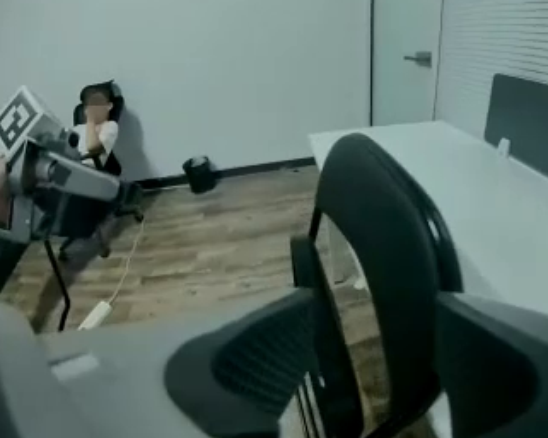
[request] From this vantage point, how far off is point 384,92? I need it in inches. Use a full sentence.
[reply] Point 384,92 appears at a camera distance of 58.9 inches.
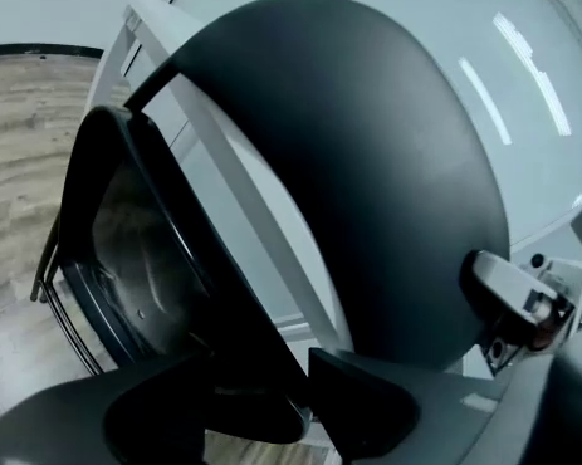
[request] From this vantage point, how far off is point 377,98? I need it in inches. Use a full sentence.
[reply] Point 377,98 appears at a camera distance of 5.5 inches.
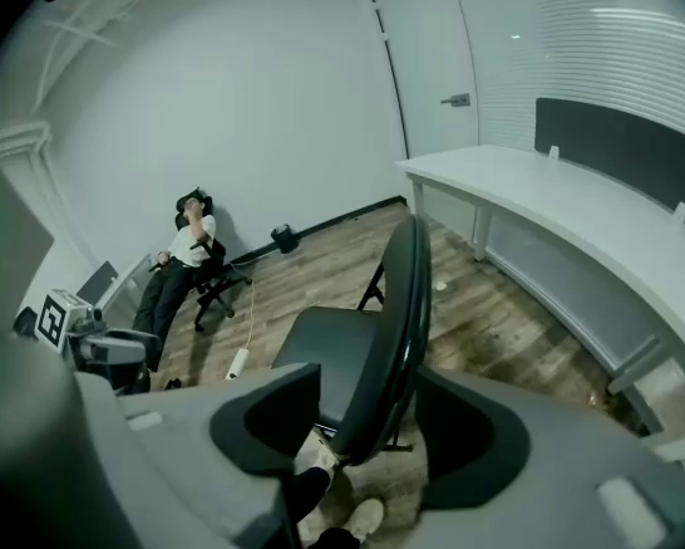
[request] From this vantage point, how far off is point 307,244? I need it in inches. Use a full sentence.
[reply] Point 307,244 appears at a camera distance of 80.6 inches.
